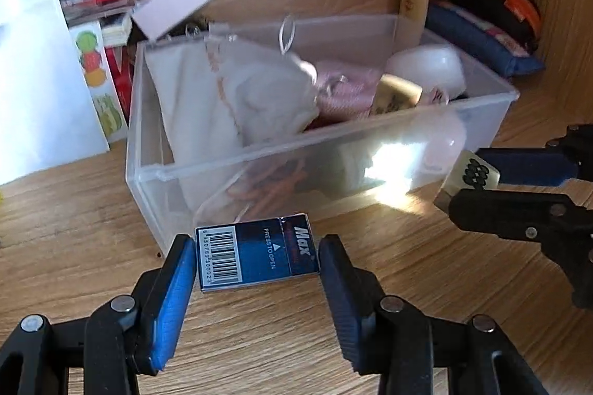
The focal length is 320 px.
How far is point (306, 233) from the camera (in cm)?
12.6
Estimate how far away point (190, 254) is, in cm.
11.1
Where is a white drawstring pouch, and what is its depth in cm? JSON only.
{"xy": [228, 94], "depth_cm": 16.7}
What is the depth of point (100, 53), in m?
0.23
